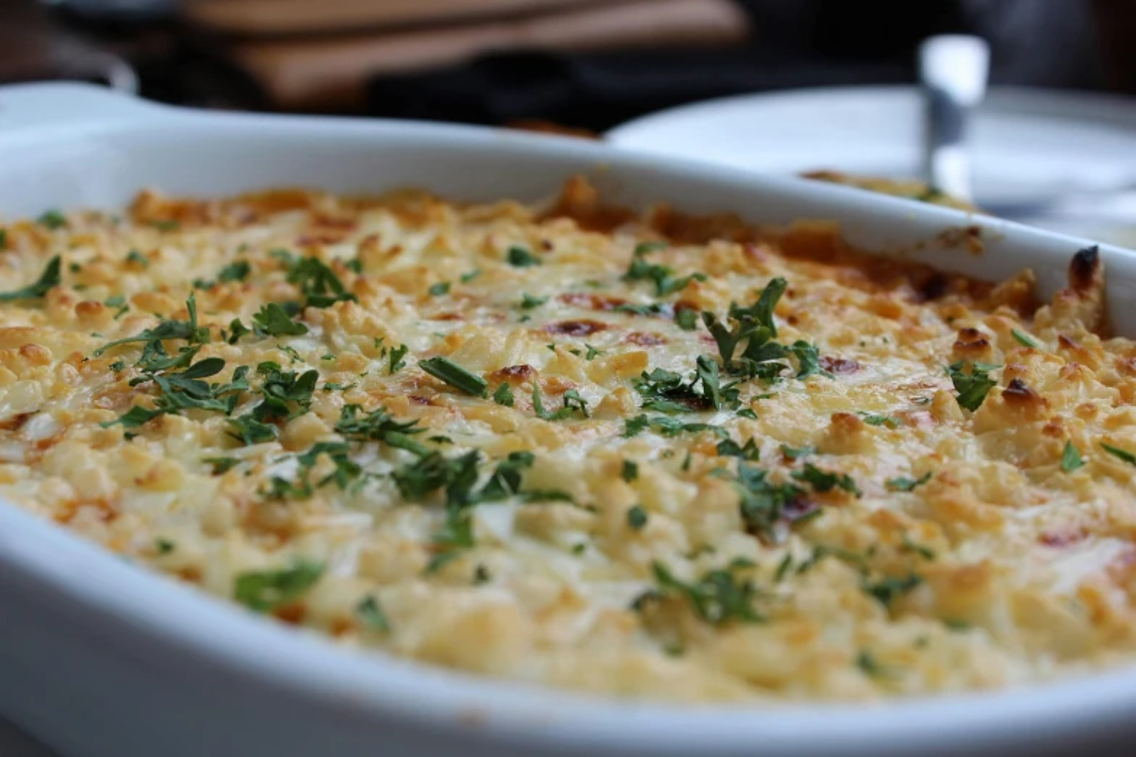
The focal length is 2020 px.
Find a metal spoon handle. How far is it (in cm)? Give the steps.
Location: (951, 108)
Edges: (946, 193), (955, 35)
Size in the image = √((955 - 946)² + (193 - 35)²) = 158 px
Real size ≈ 5.0 cm
Distance = focal length × real size / size in the image = 2020 × 5.0 / 158 = 63.9 cm
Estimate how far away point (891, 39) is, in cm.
87.9
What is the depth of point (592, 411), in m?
0.45
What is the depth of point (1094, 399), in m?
0.45
